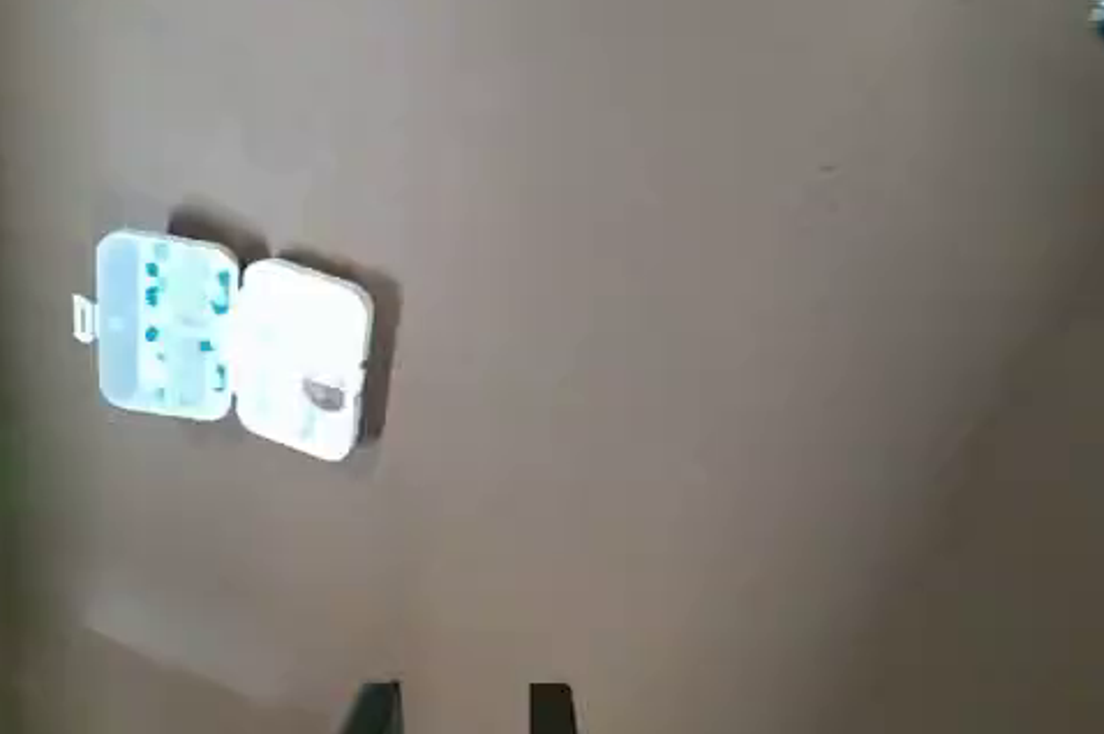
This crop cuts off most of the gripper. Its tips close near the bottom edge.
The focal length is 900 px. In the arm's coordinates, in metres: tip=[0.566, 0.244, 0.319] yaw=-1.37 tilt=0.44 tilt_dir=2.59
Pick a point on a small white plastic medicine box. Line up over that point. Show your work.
Small white plastic medicine box: at (188, 338)
Going straight down, the gripper lands at: (704, 257)
Gap right in the image ≈ -0.289 m
Gap up in the image ≈ -0.064 m
Image right, in the arm's axes = (cos(yaw), sin(yaw)) = (cos(-1.37), sin(-1.37)) = (0.199, -0.980)
Image up, in the arm's axes = (-sin(yaw), cos(yaw)) = (0.980, 0.199)
Move = gap right × image right + gap up × image up = -0.289 × (0.199, -0.980) + (-0.064) × (0.980, 0.199) = (-0.120, 0.270) m
New position = tip + move = (0.566, 0.244) + (-0.120, 0.270) = (0.446, 0.514) m
Distance to move = √((-0.120)² + 0.270²) = 0.295 m
Lined up to begin with (within 0.02 m)? 0.295 ≥ 0.02, so no
